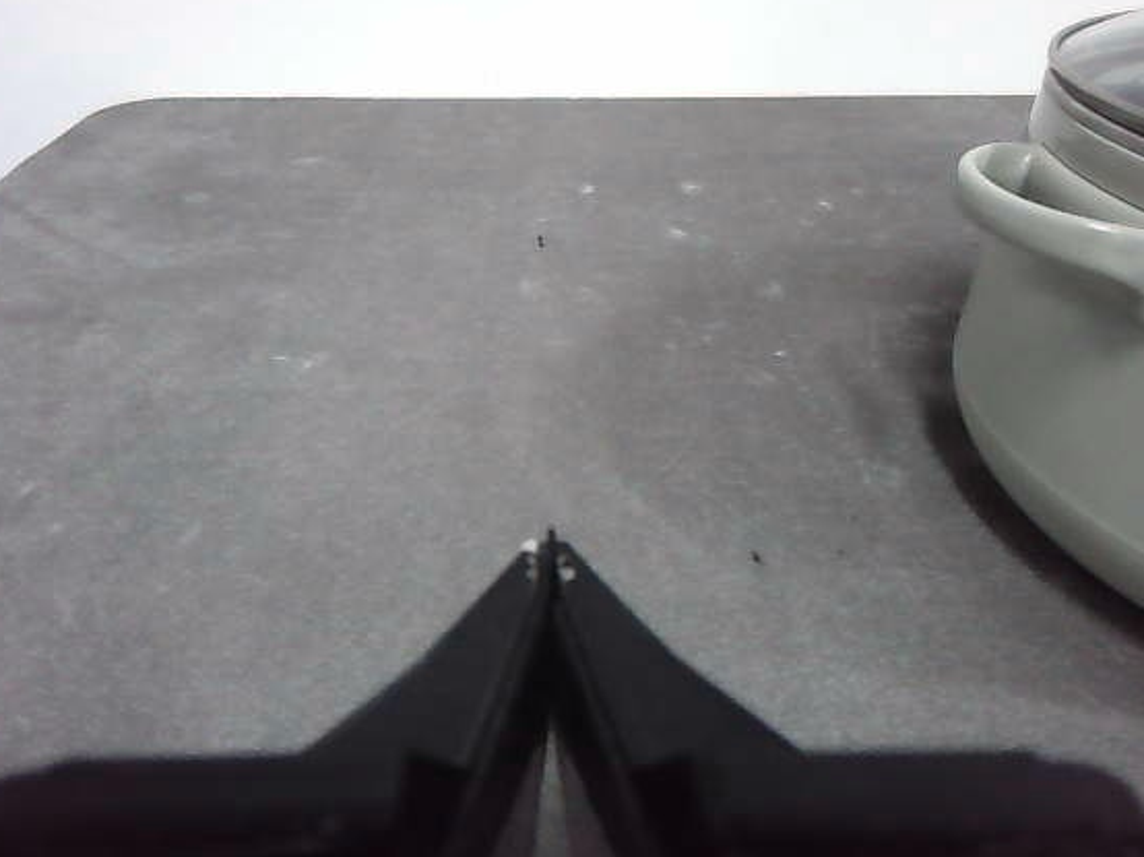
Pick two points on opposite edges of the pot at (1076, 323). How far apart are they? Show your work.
Actual size ≈ 17.5 cm
Edge pixels: (1073, 27), (1073, 554)
Apparent size = 554 - 27 = 527 px
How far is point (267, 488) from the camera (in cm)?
33.8
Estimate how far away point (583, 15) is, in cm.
73.5
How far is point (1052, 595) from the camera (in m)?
0.290
